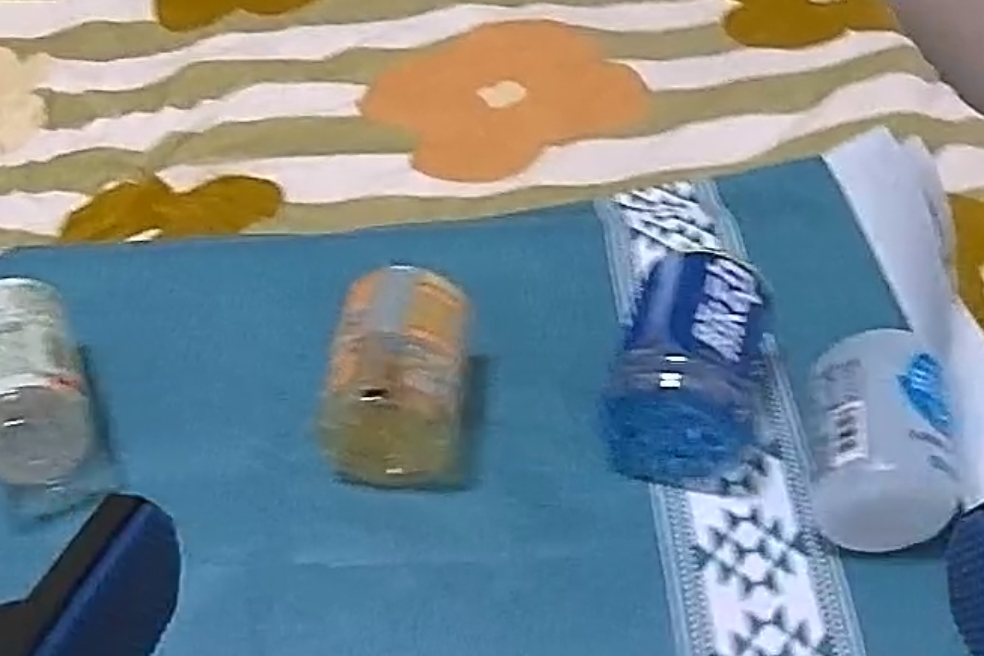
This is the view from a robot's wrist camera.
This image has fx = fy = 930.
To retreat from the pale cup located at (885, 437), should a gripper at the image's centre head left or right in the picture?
left
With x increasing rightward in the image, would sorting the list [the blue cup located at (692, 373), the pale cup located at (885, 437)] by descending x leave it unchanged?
no
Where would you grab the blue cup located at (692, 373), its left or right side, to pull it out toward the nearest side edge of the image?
right
